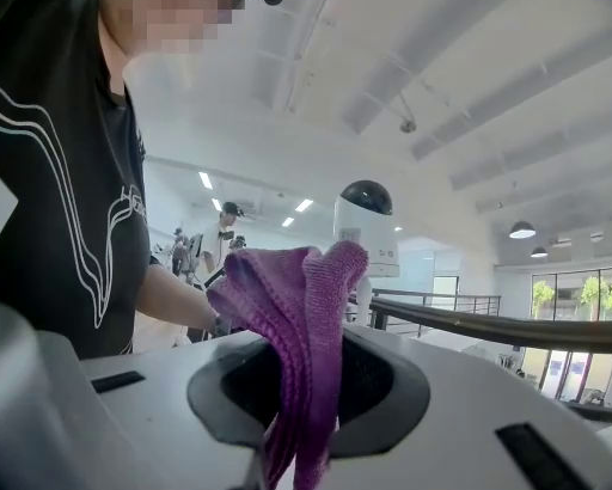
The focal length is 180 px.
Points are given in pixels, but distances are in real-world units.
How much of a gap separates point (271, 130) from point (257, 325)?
2.972 meters

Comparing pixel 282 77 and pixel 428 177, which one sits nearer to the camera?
pixel 282 77

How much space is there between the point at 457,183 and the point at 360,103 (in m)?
3.101

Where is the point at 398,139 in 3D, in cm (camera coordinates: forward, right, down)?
(279.4, 170.7, -195.3)

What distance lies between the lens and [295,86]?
1898 millimetres

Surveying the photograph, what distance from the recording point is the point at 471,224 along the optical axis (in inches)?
151.66

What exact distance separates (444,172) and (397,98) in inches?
92.51

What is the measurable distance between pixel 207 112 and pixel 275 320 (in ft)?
10.420

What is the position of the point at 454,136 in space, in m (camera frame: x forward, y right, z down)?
(2.254, 2.572, -1.859)

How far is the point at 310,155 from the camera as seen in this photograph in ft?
8.643

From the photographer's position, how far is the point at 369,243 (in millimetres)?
164

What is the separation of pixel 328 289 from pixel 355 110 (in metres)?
3.194

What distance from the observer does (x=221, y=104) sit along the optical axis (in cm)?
215.1

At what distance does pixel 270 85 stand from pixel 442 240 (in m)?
4.514

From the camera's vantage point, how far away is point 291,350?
0.245 feet

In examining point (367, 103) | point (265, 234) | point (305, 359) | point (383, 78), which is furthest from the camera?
point (265, 234)

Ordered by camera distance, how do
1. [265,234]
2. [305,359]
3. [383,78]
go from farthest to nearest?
[265,234]
[383,78]
[305,359]

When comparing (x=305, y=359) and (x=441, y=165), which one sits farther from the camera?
(x=441, y=165)

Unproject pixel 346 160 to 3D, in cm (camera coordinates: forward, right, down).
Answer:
(281.7, 67.1, -142.3)

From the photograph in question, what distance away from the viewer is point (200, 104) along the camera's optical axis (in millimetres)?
2055

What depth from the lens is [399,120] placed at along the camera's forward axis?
2.382 m

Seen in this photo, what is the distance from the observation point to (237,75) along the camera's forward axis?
1790 millimetres
